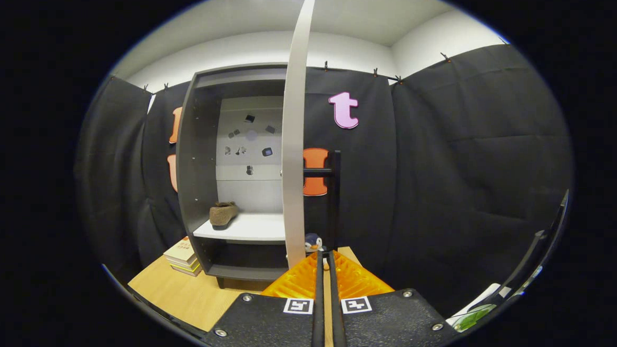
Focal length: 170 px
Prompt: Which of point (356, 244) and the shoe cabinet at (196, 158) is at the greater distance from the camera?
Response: point (356, 244)

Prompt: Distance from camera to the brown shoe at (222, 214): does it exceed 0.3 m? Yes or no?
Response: yes

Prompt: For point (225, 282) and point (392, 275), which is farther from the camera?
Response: point (392, 275)

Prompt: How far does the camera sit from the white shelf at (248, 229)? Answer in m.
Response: 0.52

